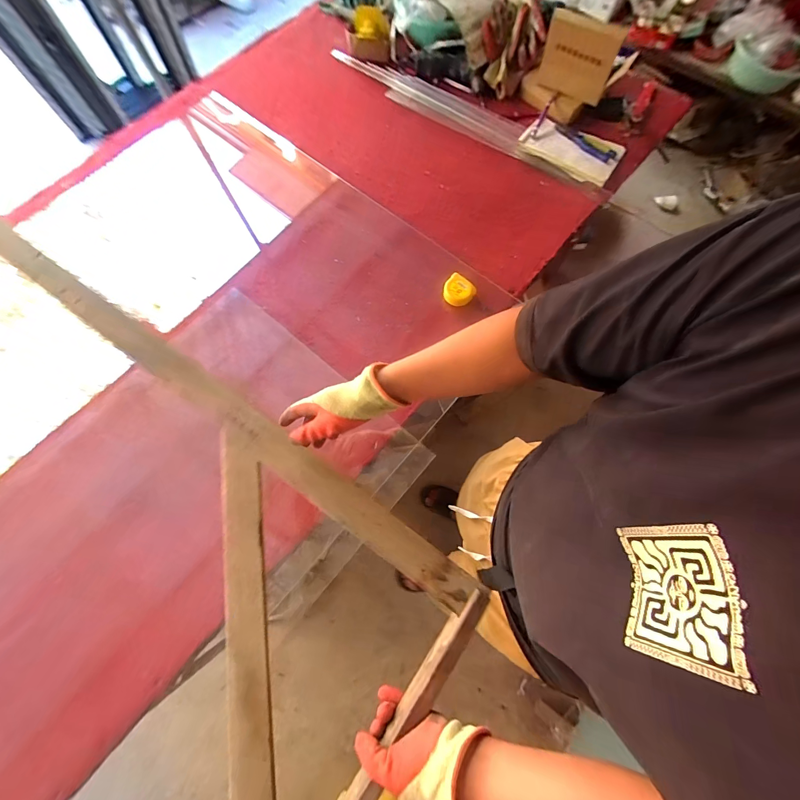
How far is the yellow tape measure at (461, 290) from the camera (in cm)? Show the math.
Edge pixels: (444, 282), (470, 301)
Physical span ≈ 8.0 cm
Span in the image = √((470 − 444)² + (301 − 282)²) = 32 px
Focal length ≈ 340 px
Depth = focal length × physical span / span in the image = 340 × 8.0 / 32 = 85.0 cm
